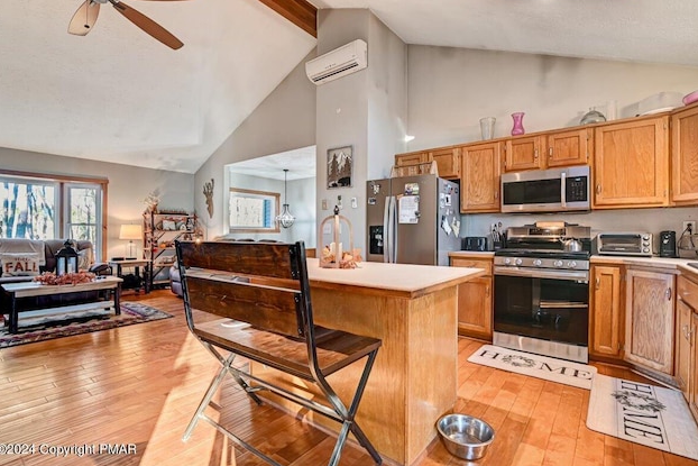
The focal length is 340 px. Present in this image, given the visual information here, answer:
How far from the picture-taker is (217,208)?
6.84 metres

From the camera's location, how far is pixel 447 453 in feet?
5.42

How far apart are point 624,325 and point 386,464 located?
2.27 meters

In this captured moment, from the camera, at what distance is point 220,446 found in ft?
5.61

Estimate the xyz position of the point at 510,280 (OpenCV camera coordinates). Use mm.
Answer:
(1467, 428, 3084)

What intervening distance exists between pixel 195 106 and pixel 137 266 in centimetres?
301

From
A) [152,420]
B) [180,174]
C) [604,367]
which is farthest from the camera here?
[180,174]

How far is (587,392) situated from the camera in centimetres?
228

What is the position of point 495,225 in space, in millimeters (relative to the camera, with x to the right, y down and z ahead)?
(1618, -88, 3737)

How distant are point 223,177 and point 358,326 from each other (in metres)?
5.83

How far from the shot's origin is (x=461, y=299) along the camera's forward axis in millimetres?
3437

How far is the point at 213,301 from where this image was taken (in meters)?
1.48

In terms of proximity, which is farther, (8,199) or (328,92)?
(8,199)

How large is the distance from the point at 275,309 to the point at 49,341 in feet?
11.4

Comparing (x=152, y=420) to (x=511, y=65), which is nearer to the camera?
(x=152, y=420)

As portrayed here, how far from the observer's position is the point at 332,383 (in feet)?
5.99

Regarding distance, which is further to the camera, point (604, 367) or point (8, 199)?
point (8, 199)

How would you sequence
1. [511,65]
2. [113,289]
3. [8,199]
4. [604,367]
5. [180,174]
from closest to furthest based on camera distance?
1. [604,367]
2. [511,65]
3. [113,289]
4. [8,199]
5. [180,174]

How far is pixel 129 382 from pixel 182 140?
488 centimetres

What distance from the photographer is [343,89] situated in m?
4.04

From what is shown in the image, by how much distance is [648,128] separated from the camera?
2681 mm

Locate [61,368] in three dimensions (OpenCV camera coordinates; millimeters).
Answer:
(-2254, 1063, 2695)

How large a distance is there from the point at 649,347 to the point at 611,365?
1.20ft
